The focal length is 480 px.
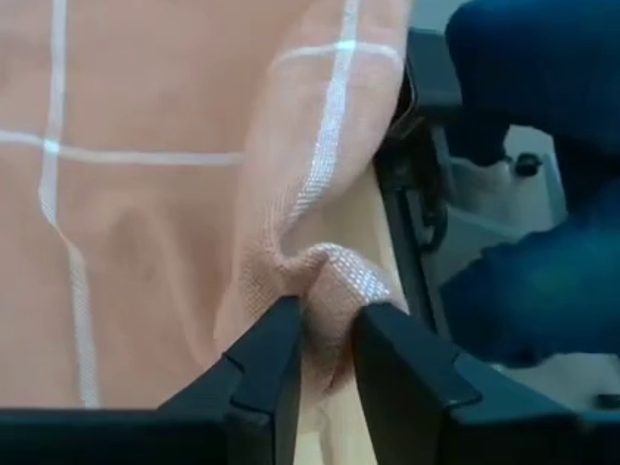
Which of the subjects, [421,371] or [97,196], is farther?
[97,196]

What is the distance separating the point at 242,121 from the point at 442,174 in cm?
10.3

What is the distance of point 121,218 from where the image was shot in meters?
0.211

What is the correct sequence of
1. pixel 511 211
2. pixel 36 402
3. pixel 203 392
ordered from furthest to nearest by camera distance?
pixel 511 211 > pixel 36 402 > pixel 203 392

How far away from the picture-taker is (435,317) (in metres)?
0.235

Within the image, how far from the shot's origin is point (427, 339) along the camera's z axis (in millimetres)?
82

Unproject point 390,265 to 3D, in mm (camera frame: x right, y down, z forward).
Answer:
(39, 16, 238)

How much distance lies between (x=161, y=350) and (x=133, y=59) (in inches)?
5.86

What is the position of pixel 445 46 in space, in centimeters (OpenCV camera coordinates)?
(6.2, -8.6, 22.4)

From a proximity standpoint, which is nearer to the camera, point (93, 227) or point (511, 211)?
point (93, 227)

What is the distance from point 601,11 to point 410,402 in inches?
32.29

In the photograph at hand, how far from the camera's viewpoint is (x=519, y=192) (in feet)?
4.309

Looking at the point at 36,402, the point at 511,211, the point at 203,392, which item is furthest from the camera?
the point at 511,211

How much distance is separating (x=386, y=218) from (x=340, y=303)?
0.151m

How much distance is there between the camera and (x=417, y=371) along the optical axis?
0.070 metres

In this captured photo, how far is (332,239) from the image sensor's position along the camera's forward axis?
0.766ft

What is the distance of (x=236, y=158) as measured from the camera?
236mm

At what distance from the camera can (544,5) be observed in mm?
745

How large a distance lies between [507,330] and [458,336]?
0.089 m

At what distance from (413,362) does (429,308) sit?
17.0 centimetres

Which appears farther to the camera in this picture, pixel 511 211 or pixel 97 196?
pixel 511 211

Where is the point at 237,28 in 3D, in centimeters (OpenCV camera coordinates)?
(-4.0, -11.4, 26.3)

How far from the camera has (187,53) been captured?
250mm
